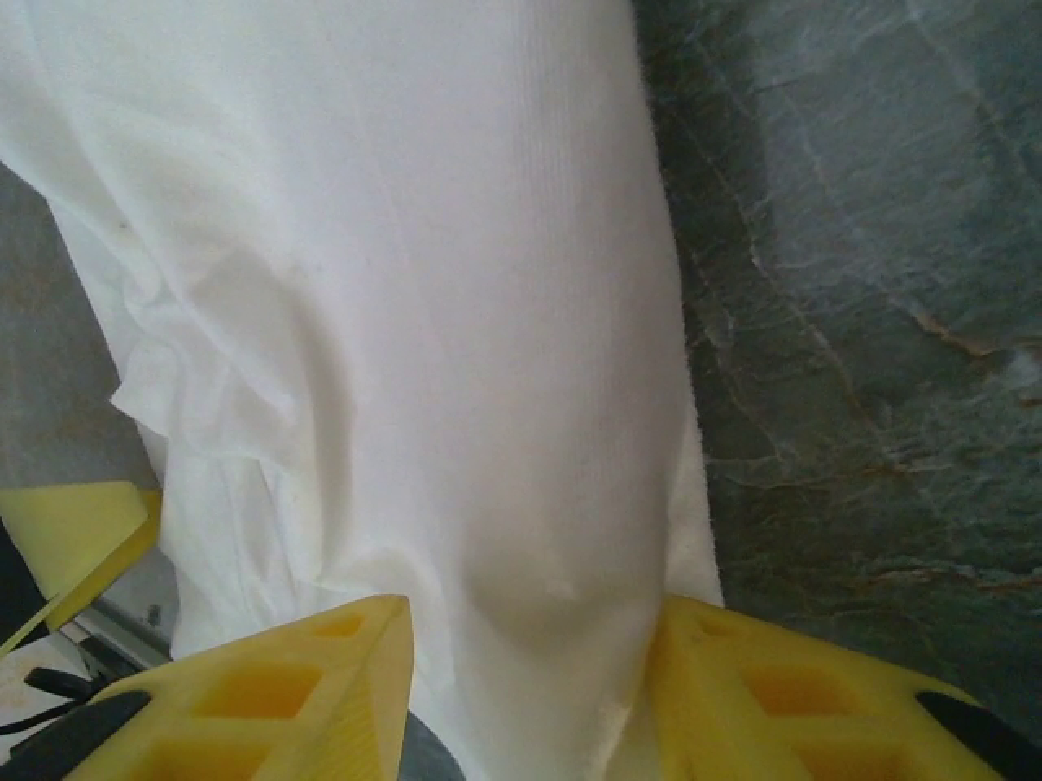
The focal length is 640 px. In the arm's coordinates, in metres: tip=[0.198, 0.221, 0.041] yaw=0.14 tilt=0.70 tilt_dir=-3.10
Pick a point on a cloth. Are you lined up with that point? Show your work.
Cloth: at (367, 235)
Spot straight below the gripper: (563, 595)
Offset right in the picture ≈ -0.053 m
Offset up in the picture ≈ 0.049 m
Picture right, in the arm's axes = (cos(yaw), sin(yaw)) = (cos(0.14), sin(0.14)) = (0.990, 0.140)
Picture up, in the arm's axes = (-sin(yaw), cos(yaw)) = (-0.140, 0.990)
Move = offset right × picture right + offset up × picture up = -0.053 × (0.990, 0.140) + 0.049 × (-0.140, 0.990) = (-0.059, 0.041) m
Goal = tip + move = (0.198, 0.221) + (-0.059, 0.041) = (0.139, 0.262) m
Length of the move = √((-0.059)² + 0.041²) = 0.072 m
Lined up (within 0.02 m)? 0.072 ≥ 0.02, so no
